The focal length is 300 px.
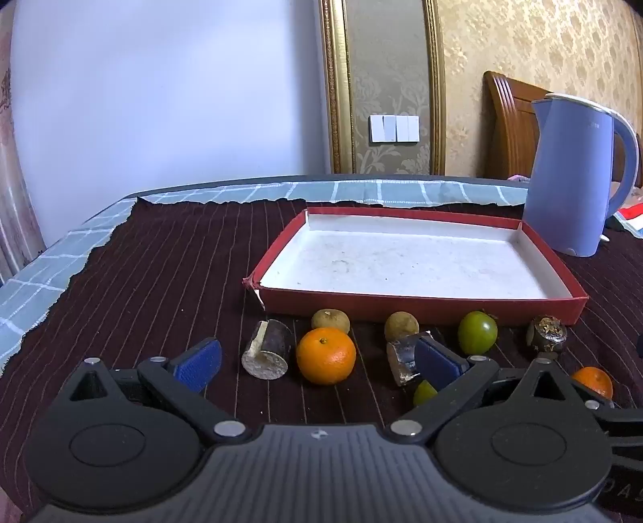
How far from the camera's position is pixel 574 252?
12.89 inches

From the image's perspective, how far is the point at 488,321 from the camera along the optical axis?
206 mm

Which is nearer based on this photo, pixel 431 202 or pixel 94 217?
pixel 431 202

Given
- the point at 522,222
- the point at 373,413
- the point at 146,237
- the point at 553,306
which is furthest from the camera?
the point at 146,237

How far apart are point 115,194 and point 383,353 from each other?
1.123 meters

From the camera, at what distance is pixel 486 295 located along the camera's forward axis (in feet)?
0.893

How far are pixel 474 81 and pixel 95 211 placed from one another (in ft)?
5.096

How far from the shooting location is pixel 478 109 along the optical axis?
0.932 metres

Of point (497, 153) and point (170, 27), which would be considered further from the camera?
point (497, 153)

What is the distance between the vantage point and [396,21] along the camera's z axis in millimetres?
708

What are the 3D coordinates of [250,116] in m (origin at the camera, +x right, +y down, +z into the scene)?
(-0.226, -0.497, 0.887)

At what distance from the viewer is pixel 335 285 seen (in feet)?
1.014

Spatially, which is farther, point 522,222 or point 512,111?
point 512,111

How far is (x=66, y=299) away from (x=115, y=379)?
0.372 metres

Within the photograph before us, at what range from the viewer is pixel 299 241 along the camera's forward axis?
1.257 ft

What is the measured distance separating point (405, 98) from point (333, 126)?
10.43 inches

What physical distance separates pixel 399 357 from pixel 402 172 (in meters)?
0.896

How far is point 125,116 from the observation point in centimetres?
80.1

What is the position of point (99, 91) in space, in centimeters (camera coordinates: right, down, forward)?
(-79.2, -63.4, 72.8)

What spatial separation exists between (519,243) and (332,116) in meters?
0.679

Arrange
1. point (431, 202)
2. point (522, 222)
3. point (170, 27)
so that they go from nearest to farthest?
1. point (522, 222)
2. point (431, 202)
3. point (170, 27)

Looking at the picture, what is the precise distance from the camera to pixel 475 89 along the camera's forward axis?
0.891 metres

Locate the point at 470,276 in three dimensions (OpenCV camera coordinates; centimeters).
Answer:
(16.6, 1.1, 30.1)
